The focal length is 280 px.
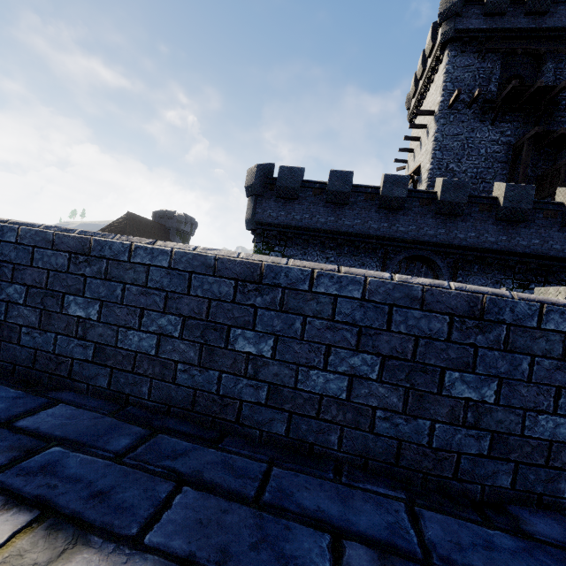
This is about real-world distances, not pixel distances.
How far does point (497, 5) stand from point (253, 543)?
99.8 feet

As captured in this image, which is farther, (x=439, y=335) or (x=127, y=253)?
(x=127, y=253)

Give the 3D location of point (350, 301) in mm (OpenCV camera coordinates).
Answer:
(354, 95, 1479)

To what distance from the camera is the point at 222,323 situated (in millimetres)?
1609

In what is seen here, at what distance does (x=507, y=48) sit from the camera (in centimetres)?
1886

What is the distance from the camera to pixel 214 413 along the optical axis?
1604mm

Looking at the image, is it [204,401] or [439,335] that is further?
[204,401]

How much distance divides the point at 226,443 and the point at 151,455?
372mm

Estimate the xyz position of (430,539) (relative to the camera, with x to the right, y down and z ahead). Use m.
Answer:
(0.56, 0.98, 1.08)

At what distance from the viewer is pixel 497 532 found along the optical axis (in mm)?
1163

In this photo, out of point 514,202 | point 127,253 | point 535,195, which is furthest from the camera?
point 535,195

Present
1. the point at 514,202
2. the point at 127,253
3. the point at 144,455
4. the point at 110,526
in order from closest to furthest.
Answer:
the point at 110,526
the point at 144,455
the point at 127,253
the point at 514,202

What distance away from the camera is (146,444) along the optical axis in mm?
1379

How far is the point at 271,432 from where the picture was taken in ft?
5.05

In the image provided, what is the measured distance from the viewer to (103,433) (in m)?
1.41

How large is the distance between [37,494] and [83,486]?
14 centimetres

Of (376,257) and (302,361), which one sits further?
(376,257)

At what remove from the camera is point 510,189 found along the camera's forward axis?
14.4 metres

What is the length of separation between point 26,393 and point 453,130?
2576 cm

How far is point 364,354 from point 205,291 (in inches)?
37.1

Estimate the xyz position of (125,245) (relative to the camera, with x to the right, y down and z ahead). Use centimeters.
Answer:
(-97, -23, 174)

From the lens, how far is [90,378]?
5.79ft

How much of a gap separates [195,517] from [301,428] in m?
0.65
